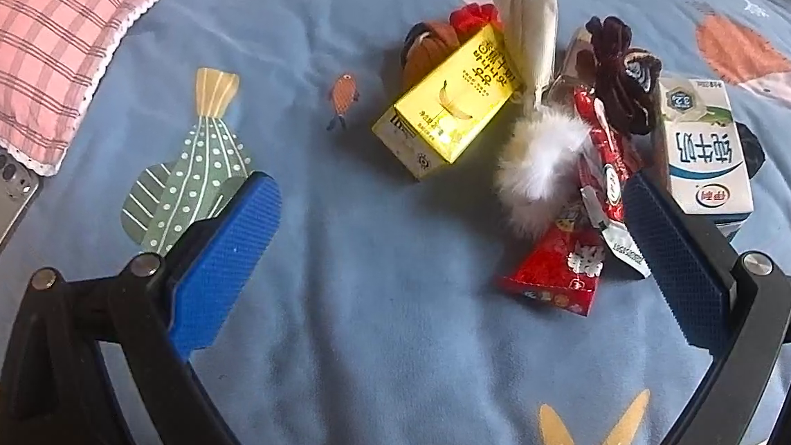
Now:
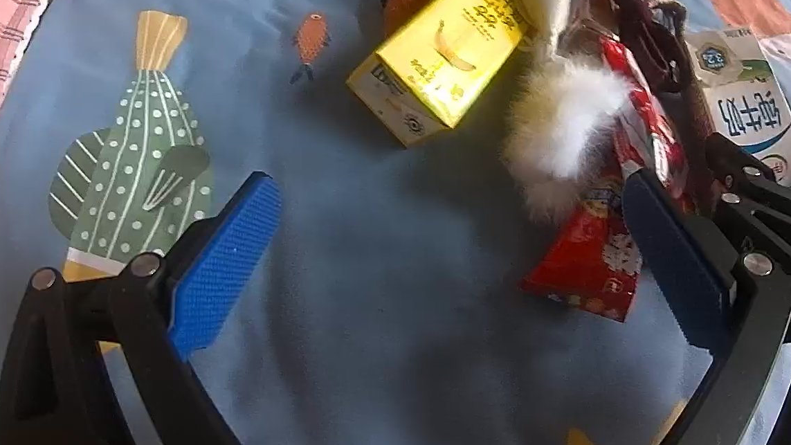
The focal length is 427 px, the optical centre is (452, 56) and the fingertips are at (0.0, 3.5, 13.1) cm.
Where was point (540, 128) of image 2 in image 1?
[516, 161]
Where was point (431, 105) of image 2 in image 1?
[436, 146]
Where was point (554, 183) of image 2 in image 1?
[531, 206]
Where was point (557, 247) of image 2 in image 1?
[533, 255]
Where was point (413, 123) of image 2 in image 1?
[422, 160]
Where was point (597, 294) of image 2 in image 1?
[563, 292]
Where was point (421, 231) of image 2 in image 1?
[427, 244]
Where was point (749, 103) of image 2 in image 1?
[705, 140]
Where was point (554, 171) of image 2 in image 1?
[529, 196]
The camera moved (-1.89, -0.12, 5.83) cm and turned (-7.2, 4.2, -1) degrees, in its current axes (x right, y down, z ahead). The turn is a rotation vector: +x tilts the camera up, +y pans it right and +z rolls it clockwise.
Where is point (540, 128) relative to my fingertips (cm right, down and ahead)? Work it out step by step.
Match in image 1: (516, 161)
Lens distortion: small
Without the rotation = (516, 161) rotated by (7.2, -4.2, 1) degrees = (482, 106)
Disparity in x = 482 - 540 = -58 px
Pixels from centre = 482 - 452 = 30 px
Depth = (focal length * move right - pixels from centre * move ahead) / disparity = (427 * (-1.89) - 30 * 5.83) / (-58) = (-807.03 - 174.9) / (-58) = -981.93 / (-58) = 16.9 cm
Right of the camera = (x - centre x) * depth / focal length = (540 - 452) * 16.9 / 427 = 3.5 cm
Down from the camera = (y - centre y) * depth / focal length = (128 - 56) * 16.9 / 427 = 2.8 cm
Offset = (right, down, depth) - fingertips = (3.5, 2.8, 16.9) - (0.0, 3.5, 13.1) = (3.5, -0.7, 3.8) cm
If I closed now, would that point be between the fingertips? no
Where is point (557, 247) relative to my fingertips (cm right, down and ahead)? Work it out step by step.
Match in image 1: (533, 255)
Lens distortion: noticeable, but triangulation still works here
Without the rotation = (533, 255) rotated by (7.2, -4.2, 1) degrees = (495, 192)
Disparity in x = 495 - 557 = -62 px
Pixels from centre = 495 - 452 = 43 px
Depth = (focal length * move right - pixels from centre * move ahead) / disparity = (427 * (-1.89) - 43 * 5.83) / (-62) = (-807.03 - 250.69) / (-62) = -1057.72 / (-62) = 17.1 cm
Right of the camera ~ 4.6 cm
Down from the camera ~ 8.4 cm
Offset = (right, down, depth) - fingertips = (4.6, 8.4, 17.1) - (0.0, 3.5, 13.1) = (4.6, 4.9, 4.0) cm
If I closed now, would that point be between the fingertips? no
